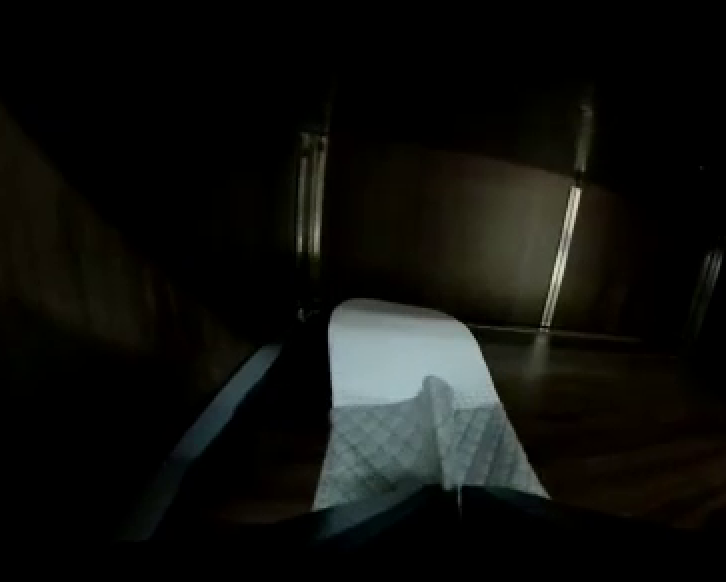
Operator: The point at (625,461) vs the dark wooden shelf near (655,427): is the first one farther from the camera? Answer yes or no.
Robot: No
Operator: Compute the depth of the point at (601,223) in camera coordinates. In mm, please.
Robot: Somewhere near 353 millimeters.
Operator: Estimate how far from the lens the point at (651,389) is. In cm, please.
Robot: About 24.6 centimeters.
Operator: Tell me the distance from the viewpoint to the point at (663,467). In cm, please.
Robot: Estimated at 12.2 centimeters.
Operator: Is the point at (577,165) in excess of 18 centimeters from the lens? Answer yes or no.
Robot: Yes
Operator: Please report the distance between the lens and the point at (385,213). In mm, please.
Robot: Looks like 382 millimeters.
